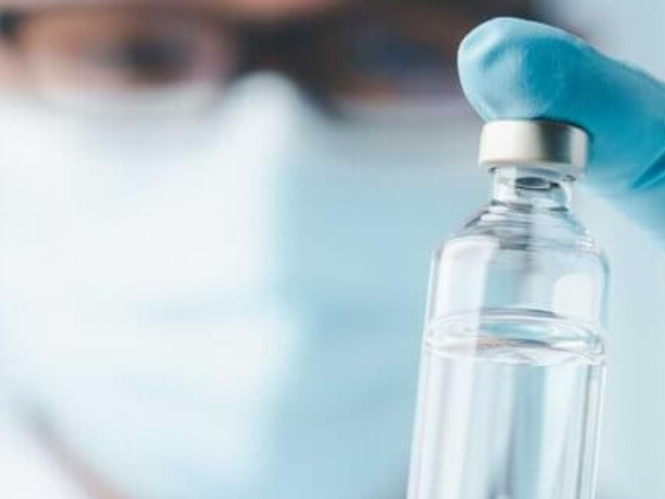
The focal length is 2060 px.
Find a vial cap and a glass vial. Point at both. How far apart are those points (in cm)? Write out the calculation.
Vial cap: at (534, 145), depth ≈ 29.8 cm
Glass vial: at (513, 353), depth ≈ 32.7 cm
Difference across the image ≈ 3.0 cm
Depth difference = 32.7 − 29.8 = 2.9 cm
Total distance = √(difference across the image² + depth difference²) = √(3.0² + 2.9²) = 4.2 cm
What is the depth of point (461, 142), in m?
0.471
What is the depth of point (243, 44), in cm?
45.9
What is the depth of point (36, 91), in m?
0.471
